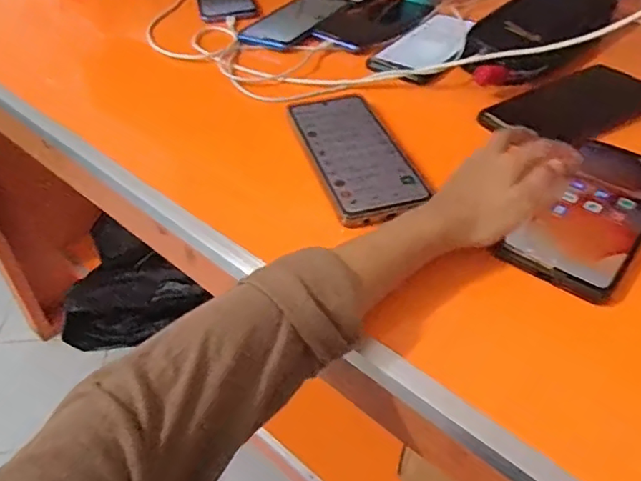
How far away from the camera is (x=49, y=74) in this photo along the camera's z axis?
0.966 m

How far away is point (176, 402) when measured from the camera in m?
0.268

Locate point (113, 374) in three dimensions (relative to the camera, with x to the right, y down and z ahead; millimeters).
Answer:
(-106, 69, 275)

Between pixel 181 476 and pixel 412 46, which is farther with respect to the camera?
pixel 412 46

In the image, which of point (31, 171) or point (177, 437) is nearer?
point (177, 437)

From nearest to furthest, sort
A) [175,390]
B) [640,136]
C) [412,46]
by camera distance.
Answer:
[175,390] < [640,136] < [412,46]

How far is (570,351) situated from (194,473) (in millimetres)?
240

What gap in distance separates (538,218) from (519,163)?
0.160 feet

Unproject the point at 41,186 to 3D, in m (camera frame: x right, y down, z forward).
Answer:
(-0.622, -0.121, 1.180)

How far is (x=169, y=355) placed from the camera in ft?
0.911

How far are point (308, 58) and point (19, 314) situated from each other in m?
1.072

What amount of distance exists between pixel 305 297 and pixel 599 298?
0.659 feet

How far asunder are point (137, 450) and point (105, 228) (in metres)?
1.178

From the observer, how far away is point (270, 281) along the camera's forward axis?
0.314 meters

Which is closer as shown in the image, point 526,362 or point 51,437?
point 51,437

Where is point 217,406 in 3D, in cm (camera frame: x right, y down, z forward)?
(-5.3, 8.4, 27.7)

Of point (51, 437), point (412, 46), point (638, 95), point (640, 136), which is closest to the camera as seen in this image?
point (51, 437)

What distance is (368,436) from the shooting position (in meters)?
1.054

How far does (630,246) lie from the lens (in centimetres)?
40.1

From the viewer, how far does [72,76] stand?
3.264 feet

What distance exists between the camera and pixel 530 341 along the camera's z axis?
0.364 meters

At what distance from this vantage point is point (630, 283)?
0.390 m

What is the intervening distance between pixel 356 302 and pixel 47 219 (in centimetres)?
110.7
